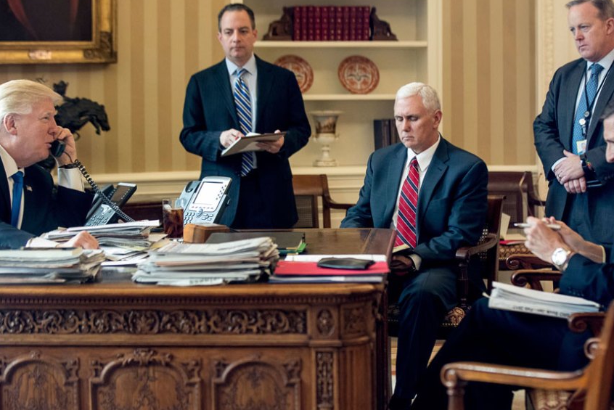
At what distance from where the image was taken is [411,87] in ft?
11.5

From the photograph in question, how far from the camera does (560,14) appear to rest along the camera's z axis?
544cm

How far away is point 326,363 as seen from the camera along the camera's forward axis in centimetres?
214

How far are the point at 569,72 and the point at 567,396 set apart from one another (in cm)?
201

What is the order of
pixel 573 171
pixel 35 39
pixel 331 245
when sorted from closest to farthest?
pixel 331 245
pixel 573 171
pixel 35 39

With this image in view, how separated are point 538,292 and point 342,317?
651mm

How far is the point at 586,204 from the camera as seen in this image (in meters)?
3.63

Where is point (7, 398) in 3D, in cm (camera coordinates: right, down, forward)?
(-77, 50, 224)

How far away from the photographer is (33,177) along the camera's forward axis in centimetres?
321

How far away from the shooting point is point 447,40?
559 centimetres

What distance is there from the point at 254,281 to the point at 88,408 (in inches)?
21.0

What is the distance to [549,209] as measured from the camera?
3.88 metres

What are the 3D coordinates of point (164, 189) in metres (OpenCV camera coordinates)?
(-0.89, -0.10, 5.43)

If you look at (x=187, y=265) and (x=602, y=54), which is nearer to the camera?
(x=187, y=265)

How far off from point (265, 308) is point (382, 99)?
3749 millimetres

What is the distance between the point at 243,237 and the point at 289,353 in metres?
0.59

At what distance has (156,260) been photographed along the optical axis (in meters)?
2.23

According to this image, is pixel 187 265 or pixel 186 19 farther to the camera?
pixel 186 19

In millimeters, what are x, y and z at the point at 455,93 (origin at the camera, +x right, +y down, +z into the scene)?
(976, -730, 5642)

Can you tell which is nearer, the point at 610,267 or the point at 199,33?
the point at 610,267

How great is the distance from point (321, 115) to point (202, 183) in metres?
2.71

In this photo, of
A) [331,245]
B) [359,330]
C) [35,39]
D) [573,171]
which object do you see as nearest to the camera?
[359,330]

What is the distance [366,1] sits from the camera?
19.1 ft
